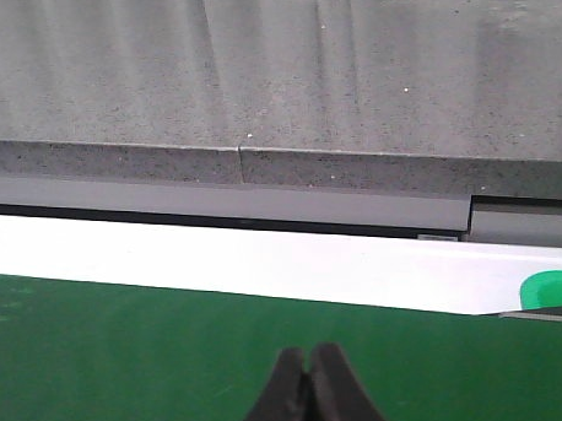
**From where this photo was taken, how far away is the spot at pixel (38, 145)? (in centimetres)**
62.9cm

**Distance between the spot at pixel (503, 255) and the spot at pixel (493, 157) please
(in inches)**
3.9in

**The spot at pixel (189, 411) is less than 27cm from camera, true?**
No

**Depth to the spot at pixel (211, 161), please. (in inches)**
23.4in

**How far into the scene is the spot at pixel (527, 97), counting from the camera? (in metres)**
0.652m

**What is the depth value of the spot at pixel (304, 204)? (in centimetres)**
61.2cm

